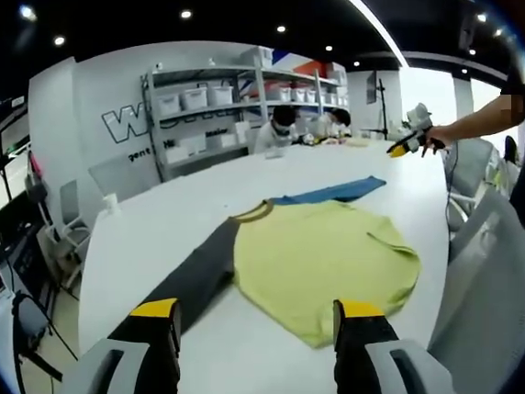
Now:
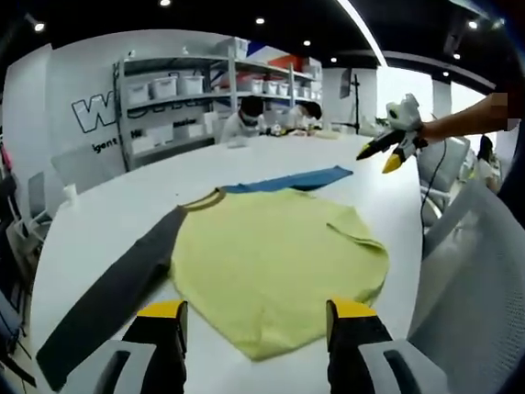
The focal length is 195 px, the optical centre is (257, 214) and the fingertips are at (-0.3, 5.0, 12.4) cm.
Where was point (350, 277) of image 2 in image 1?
[388, 280]
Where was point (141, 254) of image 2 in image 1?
[203, 263]
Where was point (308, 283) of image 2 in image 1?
[355, 285]
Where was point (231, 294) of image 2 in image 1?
[292, 295]
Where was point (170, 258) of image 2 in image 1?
[233, 266]
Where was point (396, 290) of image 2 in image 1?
[425, 291]
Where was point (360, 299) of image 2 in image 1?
[394, 299]
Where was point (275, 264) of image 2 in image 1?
[327, 270]
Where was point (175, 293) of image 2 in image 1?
[241, 296]
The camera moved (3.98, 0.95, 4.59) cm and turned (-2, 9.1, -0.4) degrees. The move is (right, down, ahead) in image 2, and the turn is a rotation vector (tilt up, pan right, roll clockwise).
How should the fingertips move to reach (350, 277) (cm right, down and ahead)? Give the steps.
Same point in image 1: (388, 280)
Lens distortion: too large to triangulate
Depth by eye ≈ 23.7 cm
Right of the camera ≈ 12.7 cm
Down from the camera ≈ 8.7 cm
From the fingertips = (right, down, depth) − fingertips = (12.7, 8.7, 23.7) − (-0.3, 5.0, 12.4) = (13.0, 3.7, 11.3) cm
Would the fingertips close on that exact spot? no
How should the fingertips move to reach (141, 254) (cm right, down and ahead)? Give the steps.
Same point in image 1: (203, 263)
Lens distortion: too large to triangulate
Depth by eye ≈ 29.3 cm
Right of the camera ≈ -20.3 cm
Down from the camera ≈ 7.1 cm
From the fingertips = (right, down, depth) − fingertips = (-20.3, 7.1, 29.3) − (-0.3, 5.0, 12.4) = (-20.0, 2.1, 16.9) cm
Would the fingertips close on that exact spot? no
